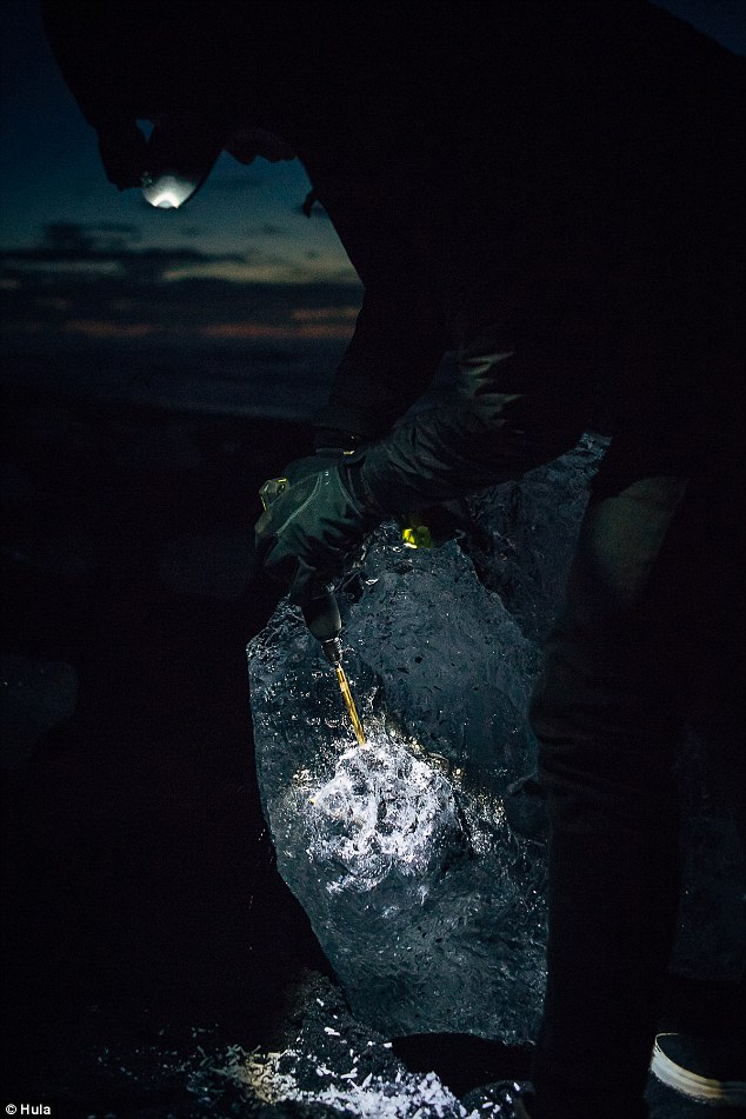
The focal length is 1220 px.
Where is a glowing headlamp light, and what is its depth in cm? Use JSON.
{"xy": [171, 188], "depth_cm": 136.4}
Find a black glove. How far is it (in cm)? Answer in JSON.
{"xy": [313, 523], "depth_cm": 144.5}
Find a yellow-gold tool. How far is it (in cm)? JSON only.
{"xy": [322, 619], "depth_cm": 157.9}
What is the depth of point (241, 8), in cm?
122.4
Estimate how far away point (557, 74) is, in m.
1.143
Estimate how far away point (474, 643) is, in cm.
166.6
